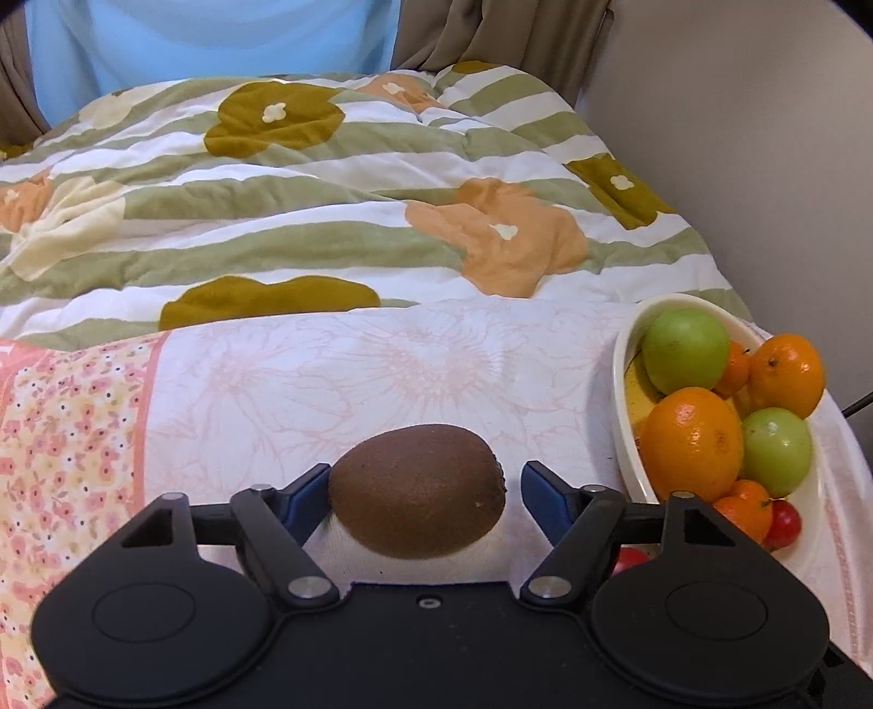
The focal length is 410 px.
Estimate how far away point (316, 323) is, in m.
0.211
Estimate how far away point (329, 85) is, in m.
0.768
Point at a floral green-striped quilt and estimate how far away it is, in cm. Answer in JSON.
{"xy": [195, 200], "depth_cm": 47.5}
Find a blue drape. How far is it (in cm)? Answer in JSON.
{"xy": [356, 40], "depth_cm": 91.2}
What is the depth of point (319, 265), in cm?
46.7
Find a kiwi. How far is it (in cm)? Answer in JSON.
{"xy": [416, 491], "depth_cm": 13.4}
